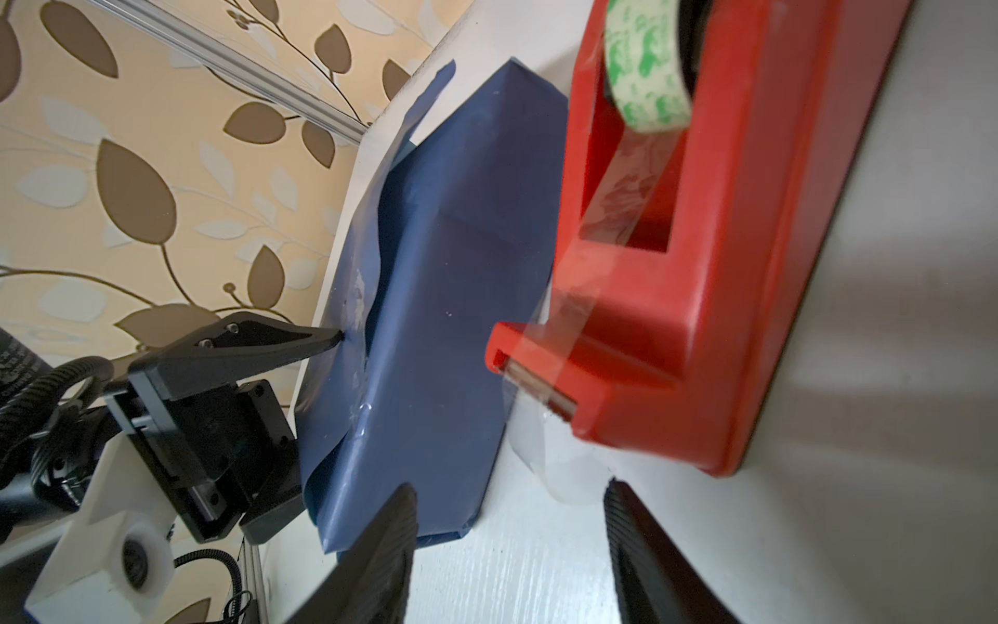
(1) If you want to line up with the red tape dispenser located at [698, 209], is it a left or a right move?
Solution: right
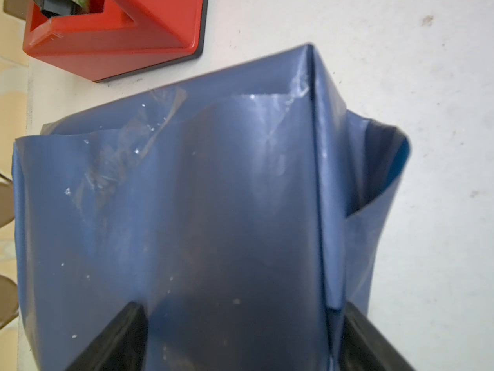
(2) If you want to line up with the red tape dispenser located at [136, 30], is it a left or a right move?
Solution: left
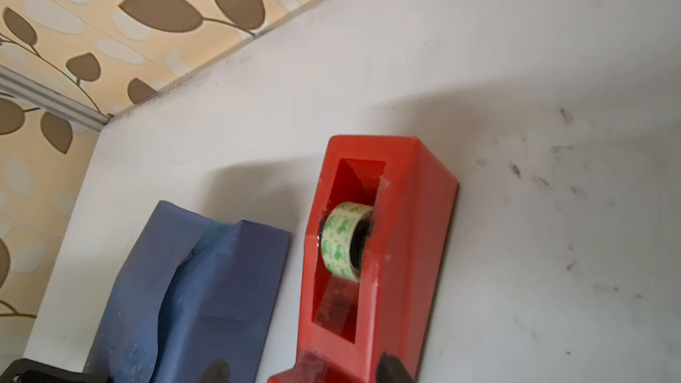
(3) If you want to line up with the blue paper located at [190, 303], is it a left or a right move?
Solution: left
